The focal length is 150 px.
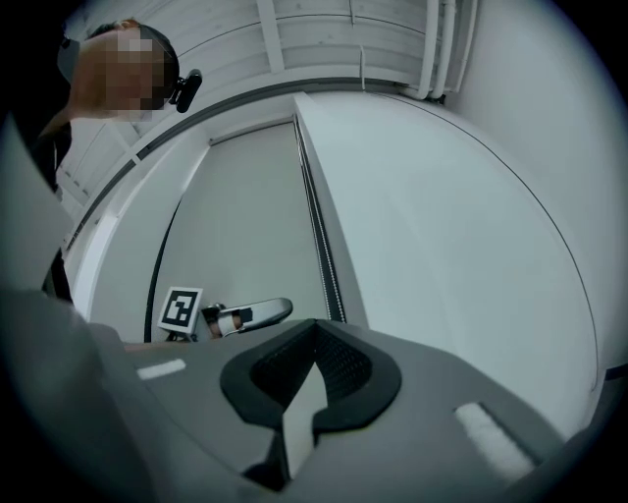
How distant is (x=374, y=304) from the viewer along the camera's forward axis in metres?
0.147

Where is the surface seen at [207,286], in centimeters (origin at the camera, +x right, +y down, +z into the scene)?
(-36.4, 12.1, 41.1)

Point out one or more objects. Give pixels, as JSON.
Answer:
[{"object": "chain", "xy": [328, 265]}]

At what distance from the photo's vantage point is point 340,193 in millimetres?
226

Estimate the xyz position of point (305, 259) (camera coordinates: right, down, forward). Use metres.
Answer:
(-0.038, 0.031, 0.434)

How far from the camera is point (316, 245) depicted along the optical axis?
45.0 cm

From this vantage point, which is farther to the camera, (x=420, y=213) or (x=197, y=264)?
(x=197, y=264)

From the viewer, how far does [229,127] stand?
2.883 ft

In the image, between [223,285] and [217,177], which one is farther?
[217,177]

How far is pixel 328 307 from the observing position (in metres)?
0.367

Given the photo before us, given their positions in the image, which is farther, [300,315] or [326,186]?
[300,315]

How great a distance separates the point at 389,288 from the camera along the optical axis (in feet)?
0.501

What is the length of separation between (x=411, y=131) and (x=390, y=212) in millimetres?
407

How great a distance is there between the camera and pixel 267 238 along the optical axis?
18.74 inches

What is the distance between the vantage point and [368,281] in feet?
0.522

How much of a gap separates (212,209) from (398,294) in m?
0.733

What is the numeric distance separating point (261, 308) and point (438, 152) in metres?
0.533

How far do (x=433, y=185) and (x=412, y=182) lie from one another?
45 mm
